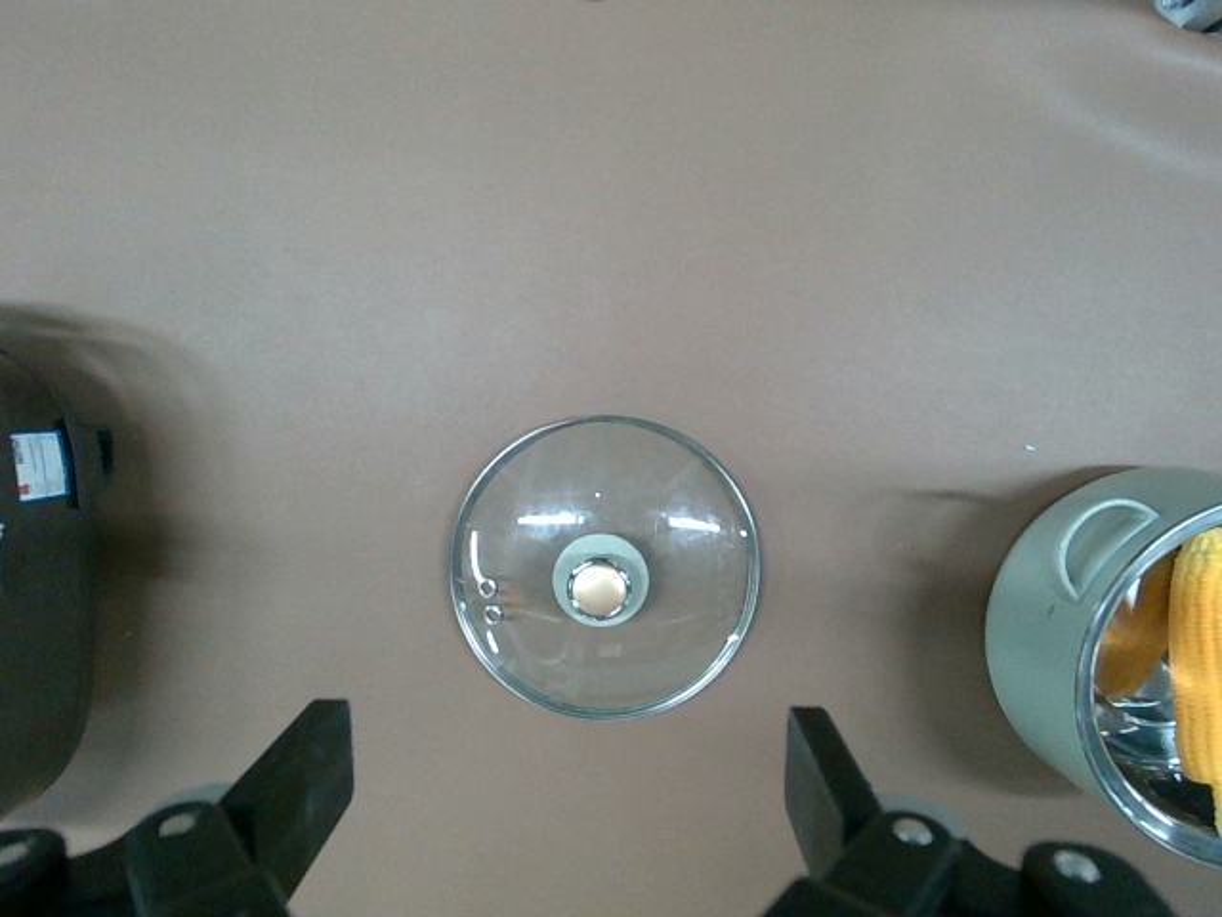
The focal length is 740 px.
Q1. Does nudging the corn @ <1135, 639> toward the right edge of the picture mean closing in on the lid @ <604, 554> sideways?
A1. no

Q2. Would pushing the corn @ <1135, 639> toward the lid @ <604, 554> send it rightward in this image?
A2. no

